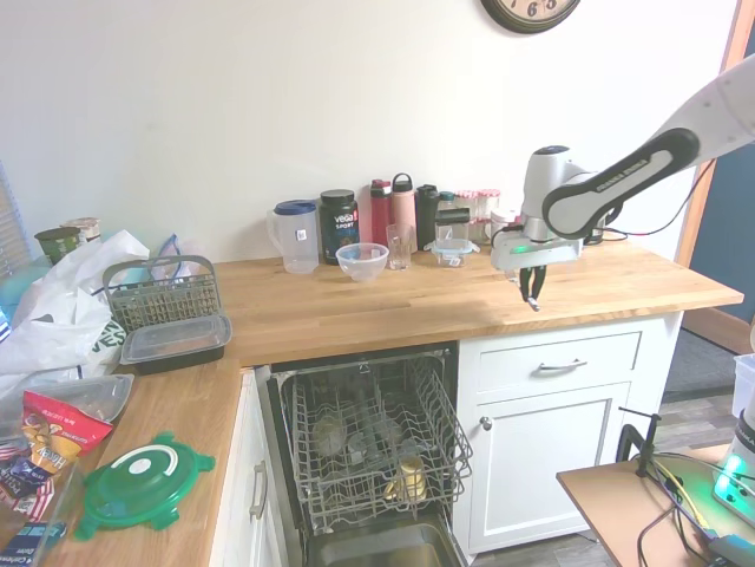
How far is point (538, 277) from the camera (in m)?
1.05
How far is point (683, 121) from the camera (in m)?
0.70
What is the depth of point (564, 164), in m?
0.89
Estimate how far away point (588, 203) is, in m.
0.79
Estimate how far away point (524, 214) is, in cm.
97.0
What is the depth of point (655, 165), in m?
0.72
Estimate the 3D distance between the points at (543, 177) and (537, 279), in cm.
24.8
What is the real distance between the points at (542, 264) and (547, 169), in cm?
22.1
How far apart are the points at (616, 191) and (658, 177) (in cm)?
6.1
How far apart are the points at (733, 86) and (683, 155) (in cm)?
10.2
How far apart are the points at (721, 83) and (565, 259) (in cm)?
43.3
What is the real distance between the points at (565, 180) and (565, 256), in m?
0.19
